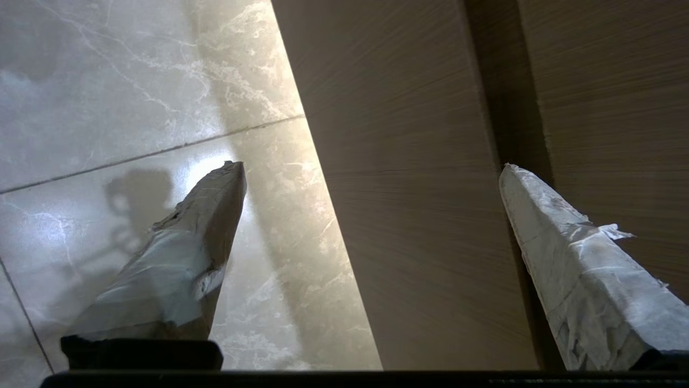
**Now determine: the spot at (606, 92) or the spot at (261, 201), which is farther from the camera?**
The spot at (261, 201).

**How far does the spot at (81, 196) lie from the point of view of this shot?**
47.9 cm.

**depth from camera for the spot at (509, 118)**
18.3 cm.

